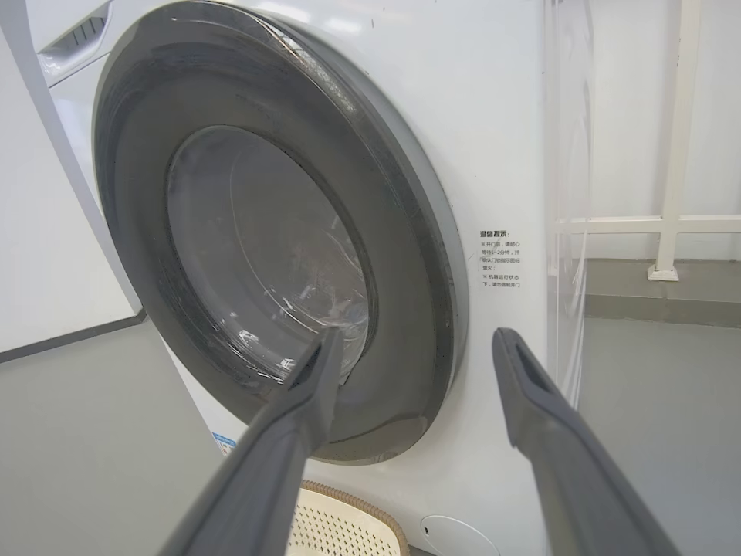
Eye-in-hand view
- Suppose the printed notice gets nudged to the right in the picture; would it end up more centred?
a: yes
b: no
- b
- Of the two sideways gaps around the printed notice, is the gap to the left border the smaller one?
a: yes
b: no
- b
